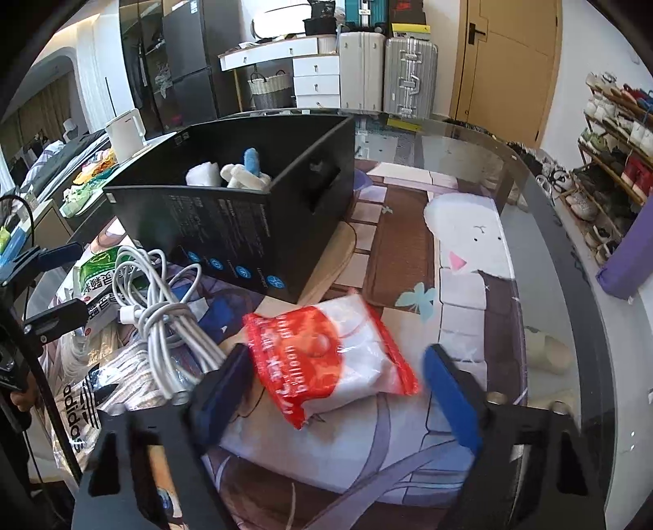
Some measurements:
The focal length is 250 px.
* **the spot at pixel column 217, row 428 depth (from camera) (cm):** 7
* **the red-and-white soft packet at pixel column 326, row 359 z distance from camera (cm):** 10
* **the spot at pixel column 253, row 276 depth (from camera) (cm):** 13
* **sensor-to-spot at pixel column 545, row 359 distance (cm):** 11
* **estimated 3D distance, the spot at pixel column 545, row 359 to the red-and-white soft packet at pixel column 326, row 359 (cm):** 14
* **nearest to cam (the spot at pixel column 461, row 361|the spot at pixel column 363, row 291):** spot at pixel column 461, row 361
